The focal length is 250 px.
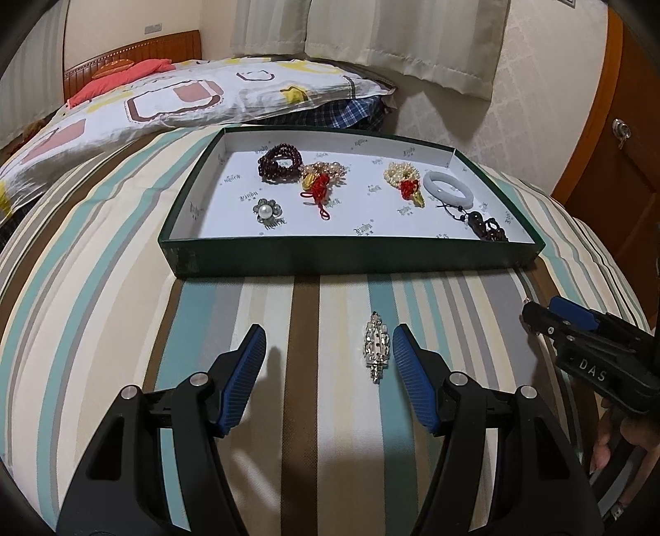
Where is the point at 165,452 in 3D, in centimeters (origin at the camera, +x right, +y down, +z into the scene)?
(-8.2, 9.3, 8.1)

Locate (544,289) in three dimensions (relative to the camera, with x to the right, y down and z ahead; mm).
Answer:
(224, 24, 195)

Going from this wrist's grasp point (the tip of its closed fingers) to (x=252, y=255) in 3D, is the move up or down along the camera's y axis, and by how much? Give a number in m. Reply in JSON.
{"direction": "up", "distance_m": 0.041}

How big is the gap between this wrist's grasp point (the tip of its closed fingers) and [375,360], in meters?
0.031

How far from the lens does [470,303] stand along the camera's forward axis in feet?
0.565

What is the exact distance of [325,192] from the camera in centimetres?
22.3

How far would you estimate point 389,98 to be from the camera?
81.8cm

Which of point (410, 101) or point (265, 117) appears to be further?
point (410, 101)

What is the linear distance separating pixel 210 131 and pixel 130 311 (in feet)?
1.173

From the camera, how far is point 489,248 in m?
0.175

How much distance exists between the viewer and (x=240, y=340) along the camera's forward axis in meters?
0.132

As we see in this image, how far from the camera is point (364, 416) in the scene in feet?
0.371

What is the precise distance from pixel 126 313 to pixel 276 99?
0.658 metres

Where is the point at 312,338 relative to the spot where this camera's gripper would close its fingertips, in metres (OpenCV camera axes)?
(-0.010, 0.006, 0.009)

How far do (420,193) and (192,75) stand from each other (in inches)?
37.08

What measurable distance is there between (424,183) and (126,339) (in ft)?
1.055

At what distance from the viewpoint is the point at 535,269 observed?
0.214 meters

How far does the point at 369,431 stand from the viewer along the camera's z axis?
10.7cm

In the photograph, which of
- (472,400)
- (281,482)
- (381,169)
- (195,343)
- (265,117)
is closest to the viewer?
(472,400)

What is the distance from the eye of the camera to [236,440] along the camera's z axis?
9.5 centimetres

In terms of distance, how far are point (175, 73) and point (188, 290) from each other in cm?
135.2

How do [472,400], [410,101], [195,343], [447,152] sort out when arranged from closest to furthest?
[472,400], [195,343], [447,152], [410,101]

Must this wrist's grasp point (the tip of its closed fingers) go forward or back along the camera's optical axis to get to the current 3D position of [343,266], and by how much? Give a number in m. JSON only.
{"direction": "forward", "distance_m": 0.035}

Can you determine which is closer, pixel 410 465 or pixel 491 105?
pixel 410 465

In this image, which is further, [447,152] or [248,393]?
[447,152]

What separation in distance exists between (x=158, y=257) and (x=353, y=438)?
0.177m

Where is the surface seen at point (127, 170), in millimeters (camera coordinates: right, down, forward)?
(-272, -128, 243)
